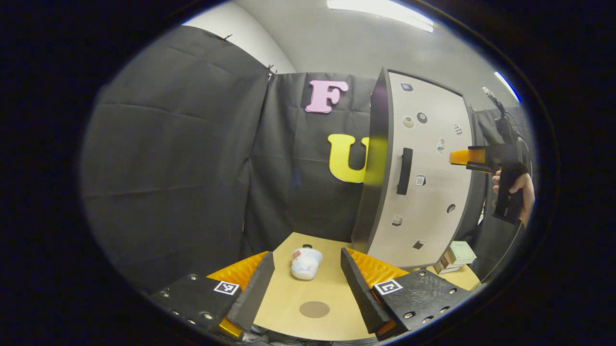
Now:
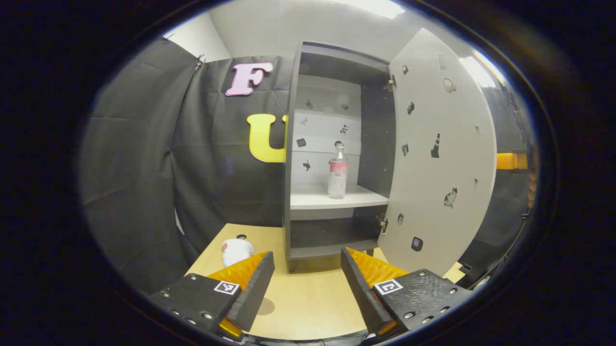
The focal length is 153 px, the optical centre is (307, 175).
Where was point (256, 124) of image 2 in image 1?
[337, 143]
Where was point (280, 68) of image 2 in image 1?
[355, 89]
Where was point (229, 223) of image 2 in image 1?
[295, 232]
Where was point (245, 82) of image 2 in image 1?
[323, 100]
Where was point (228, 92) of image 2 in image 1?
[307, 108]
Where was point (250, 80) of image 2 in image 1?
[328, 99]
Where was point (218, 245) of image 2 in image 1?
[286, 251]
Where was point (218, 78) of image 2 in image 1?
[295, 92]
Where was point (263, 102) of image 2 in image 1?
[342, 122]
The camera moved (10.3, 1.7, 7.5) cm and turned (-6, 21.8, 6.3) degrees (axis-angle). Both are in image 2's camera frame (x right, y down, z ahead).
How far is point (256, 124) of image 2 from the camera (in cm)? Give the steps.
Match in image 1: (337, 143)
Lens distortion: too large to triangulate
Depth by eye ≈ 79.8 cm
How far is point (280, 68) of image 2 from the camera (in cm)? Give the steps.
Match in image 1: (355, 89)
Lens distortion: too large to triangulate
Depth by eye ≈ 79.0 cm
